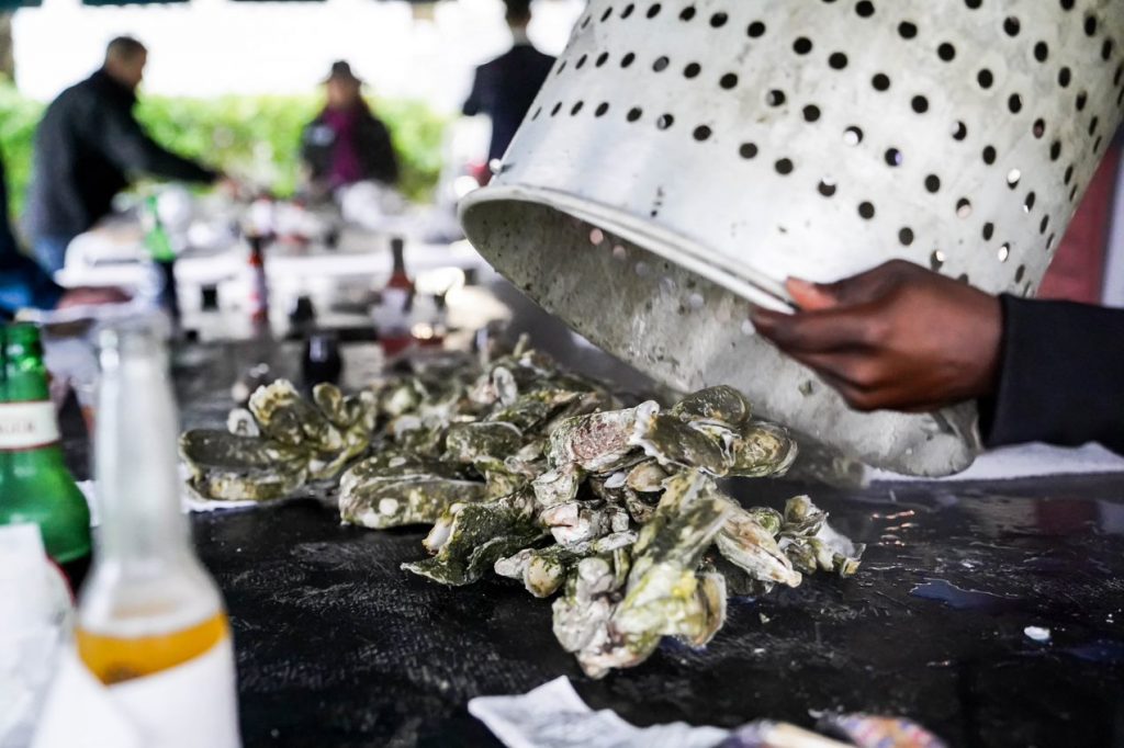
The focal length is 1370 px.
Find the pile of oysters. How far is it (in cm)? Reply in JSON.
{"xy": [546, 493], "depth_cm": 92.8}
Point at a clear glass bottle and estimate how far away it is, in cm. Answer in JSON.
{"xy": [149, 551], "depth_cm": 62.0}
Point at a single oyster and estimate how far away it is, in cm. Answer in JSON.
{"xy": [672, 567], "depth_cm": 78.3}
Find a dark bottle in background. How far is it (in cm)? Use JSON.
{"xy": [395, 303], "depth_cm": 204.7}
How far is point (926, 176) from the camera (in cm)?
85.9
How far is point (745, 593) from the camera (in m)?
0.89
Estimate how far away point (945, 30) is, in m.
0.85
